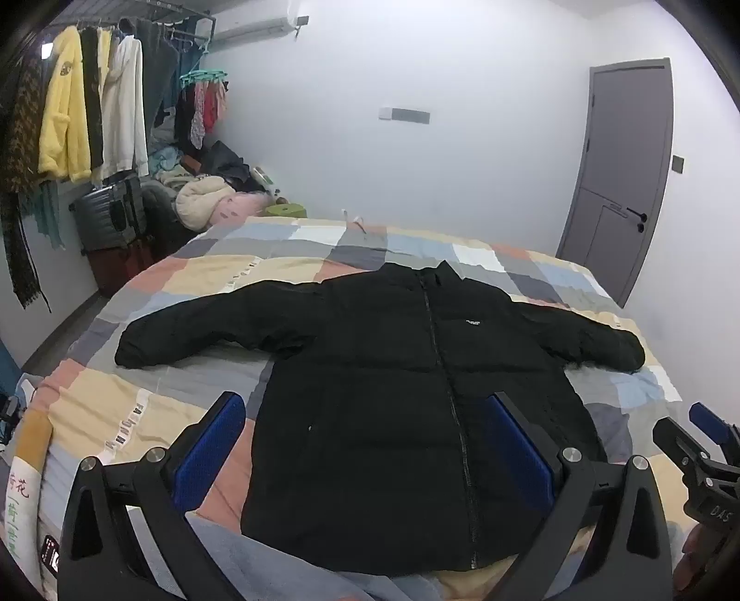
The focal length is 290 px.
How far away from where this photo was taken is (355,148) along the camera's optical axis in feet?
5.852

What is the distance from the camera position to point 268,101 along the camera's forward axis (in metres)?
1.599

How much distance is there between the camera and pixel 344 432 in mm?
377

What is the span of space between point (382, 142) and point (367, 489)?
2.004 m

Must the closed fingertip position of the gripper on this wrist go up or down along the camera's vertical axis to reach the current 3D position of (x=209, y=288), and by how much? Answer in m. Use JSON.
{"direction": "up", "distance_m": 0.097}

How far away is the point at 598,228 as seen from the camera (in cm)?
139.9

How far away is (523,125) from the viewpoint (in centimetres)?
148.0

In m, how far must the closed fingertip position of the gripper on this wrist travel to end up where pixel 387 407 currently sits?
0.307

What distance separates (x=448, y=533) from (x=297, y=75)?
237.0 cm

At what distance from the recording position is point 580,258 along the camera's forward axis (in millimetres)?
1623

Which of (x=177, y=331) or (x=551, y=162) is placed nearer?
(x=177, y=331)

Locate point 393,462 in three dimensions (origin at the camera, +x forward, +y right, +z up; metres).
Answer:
(0.337, 0.038, -0.199)

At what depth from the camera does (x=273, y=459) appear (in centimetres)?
33.9

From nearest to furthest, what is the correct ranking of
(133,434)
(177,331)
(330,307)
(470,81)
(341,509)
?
1. (341,509)
2. (133,434)
3. (177,331)
4. (330,307)
5. (470,81)

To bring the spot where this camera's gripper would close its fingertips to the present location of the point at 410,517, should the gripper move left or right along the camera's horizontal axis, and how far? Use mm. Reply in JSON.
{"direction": "right", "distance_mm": 54}

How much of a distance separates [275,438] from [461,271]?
0.762 meters

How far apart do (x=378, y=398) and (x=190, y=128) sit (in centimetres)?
197.1

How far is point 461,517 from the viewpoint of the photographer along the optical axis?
0.265 meters

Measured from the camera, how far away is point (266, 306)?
54.3cm

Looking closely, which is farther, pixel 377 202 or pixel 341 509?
pixel 377 202

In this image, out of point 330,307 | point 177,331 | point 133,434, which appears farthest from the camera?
point 330,307

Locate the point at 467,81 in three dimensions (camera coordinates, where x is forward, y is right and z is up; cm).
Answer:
(138.2, 70.0, 156.3)

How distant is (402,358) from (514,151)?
1.929 meters

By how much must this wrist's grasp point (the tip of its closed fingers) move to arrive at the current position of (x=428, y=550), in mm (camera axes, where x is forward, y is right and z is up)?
(100, 73, -236)

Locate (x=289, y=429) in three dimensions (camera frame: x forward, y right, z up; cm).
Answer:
(37.9, -10.9, -17.3)

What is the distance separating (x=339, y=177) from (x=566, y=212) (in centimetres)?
181.6

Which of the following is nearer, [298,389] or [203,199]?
[298,389]
